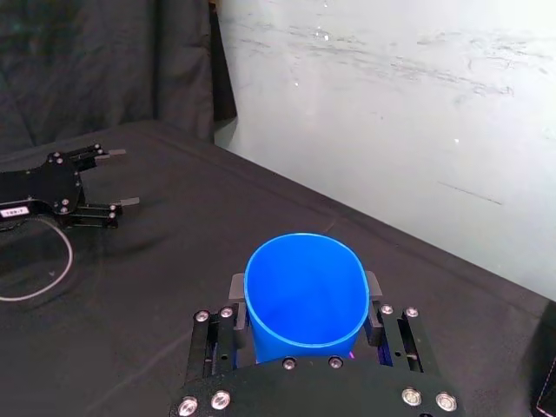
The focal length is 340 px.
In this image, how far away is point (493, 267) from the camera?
66.0 cm

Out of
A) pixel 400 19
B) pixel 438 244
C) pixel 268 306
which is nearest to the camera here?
pixel 268 306

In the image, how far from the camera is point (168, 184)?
0.564 metres

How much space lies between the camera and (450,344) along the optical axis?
31.9 cm

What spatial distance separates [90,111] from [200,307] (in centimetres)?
59.8

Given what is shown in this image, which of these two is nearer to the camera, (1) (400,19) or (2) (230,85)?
(1) (400,19)

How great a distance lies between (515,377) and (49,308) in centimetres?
44.7

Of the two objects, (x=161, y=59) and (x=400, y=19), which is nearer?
(x=400, y=19)

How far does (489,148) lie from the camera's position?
58.3 cm

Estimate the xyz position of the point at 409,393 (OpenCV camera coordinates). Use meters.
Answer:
(0.042, 0.060, 0.112)

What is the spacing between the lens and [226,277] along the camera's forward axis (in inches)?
15.33

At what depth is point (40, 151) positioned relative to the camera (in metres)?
0.669

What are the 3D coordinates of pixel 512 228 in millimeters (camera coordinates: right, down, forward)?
(413, 25, 608)

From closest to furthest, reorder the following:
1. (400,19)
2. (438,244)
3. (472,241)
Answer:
(400,19) < (472,241) < (438,244)

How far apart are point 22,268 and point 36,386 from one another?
0.169 meters

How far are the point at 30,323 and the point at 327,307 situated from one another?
0.311 metres

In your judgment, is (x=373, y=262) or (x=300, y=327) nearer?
(x=300, y=327)

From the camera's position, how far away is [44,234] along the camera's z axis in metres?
0.448

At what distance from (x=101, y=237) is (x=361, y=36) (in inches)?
23.31

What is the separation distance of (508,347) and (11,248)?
568 millimetres

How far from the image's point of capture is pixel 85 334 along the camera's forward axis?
1.063ft

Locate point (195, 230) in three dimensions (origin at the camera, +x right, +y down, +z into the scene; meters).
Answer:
(-0.116, 0.022, 0.461)

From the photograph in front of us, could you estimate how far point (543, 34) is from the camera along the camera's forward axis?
47.7cm
